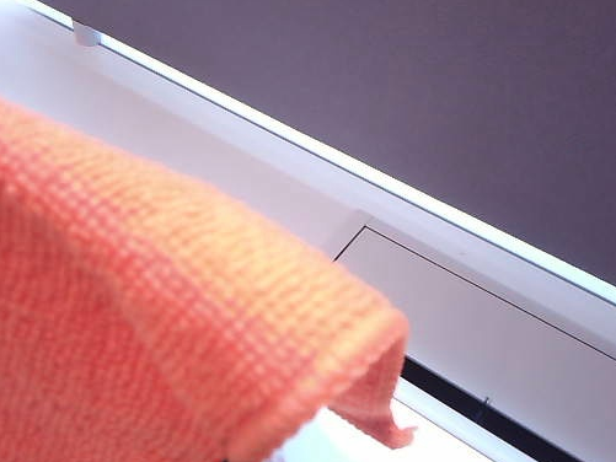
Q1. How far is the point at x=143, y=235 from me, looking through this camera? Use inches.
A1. The point at x=143, y=235 sits about 3.4 inches away.

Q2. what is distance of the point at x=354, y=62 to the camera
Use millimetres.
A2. 363 millimetres from the camera.

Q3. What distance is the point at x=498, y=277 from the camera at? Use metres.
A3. 0.377 metres from the camera.

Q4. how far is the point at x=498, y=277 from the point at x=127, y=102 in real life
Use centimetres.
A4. They're about 31.8 centimetres apart.

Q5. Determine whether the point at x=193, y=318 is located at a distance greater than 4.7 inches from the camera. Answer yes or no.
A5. No

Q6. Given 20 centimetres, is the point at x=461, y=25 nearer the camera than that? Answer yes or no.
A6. No

